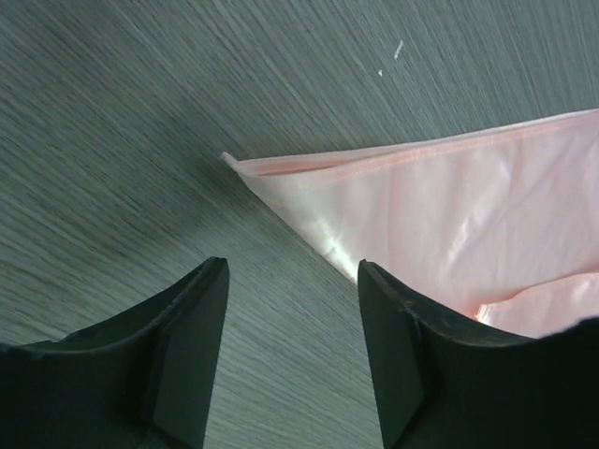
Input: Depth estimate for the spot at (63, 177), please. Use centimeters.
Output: Approx. 13.9 centimeters
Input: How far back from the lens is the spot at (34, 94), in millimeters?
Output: Approx. 129 millimeters
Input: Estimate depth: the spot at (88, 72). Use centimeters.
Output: Approx. 13.6 centimeters
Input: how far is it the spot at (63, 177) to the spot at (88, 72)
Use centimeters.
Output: Approx. 4.1 centimeters
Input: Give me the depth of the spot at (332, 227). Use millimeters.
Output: Approx. 202 millimeters
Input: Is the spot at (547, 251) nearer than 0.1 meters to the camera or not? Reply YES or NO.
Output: NO
